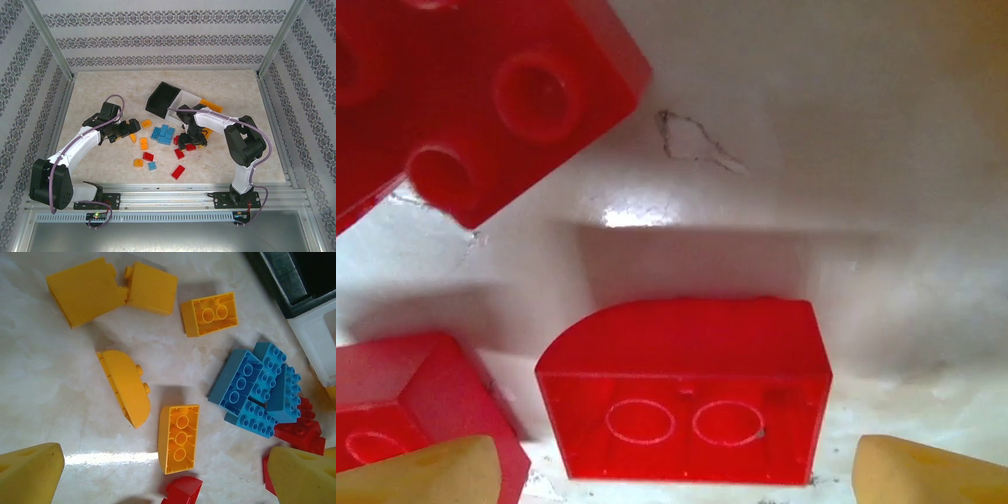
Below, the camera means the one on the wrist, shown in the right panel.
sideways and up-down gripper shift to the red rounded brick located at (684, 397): right: 0.1cm and up: 2.1cm
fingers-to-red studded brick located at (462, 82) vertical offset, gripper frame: up: 7.1cm
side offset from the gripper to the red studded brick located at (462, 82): left: 2.4cm
